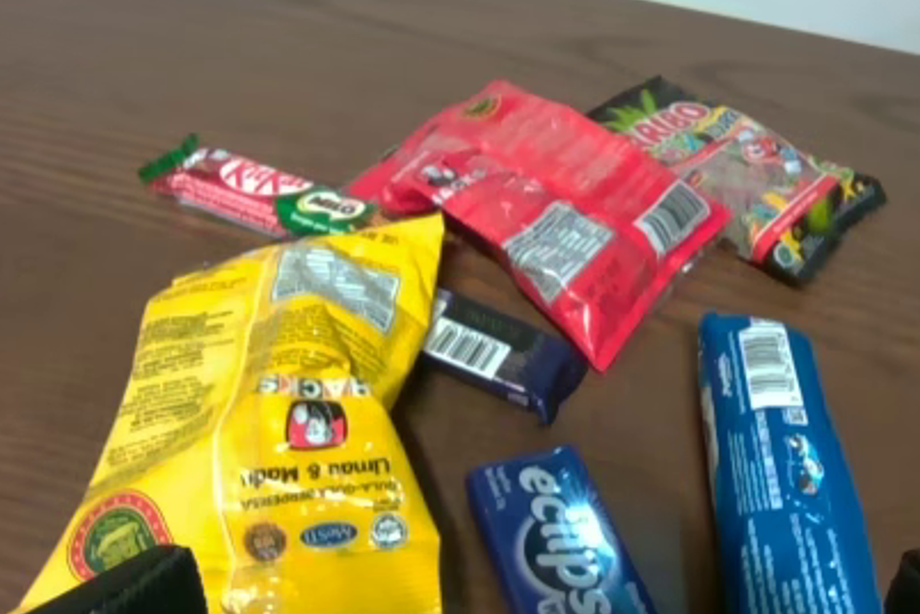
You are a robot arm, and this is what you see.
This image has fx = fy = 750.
### Would the right arm have the shorter reach to the yellow bag located at (250, 470), if arms stood at the photo's left and right edges? Answer in JSON.
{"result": "no"}

### Relative to the yellow bag located at (250, 470), is the camera's pointing error a rightward one? Answer in JSON.
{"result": "yes"}

